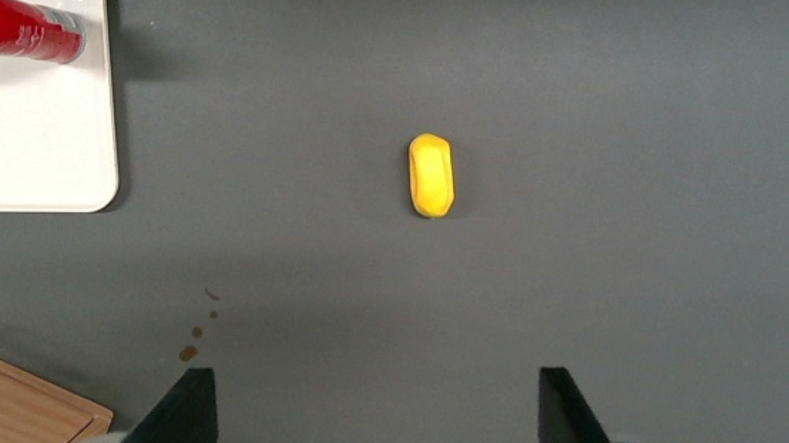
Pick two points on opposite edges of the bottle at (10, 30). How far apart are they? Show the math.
Actual span ≈ 4.6 cm
Endpoints: (7, 54), (16, 1)
Span in the image = √((16 - 7)² + (54 - 1)²) = 54 px
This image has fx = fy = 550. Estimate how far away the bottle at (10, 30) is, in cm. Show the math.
Distance from the camera = focal length × actual span / span in the image = 550 × 4.6 / 54 = 46.9 cm
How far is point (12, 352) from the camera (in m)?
0.599
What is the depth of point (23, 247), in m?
0.583
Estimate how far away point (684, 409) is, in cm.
60.4
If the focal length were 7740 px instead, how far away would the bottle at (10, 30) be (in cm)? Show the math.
Distance from the camera = focal length × actual span / span in the image = 7740 × 4.6 / 54 = 659.3 cm
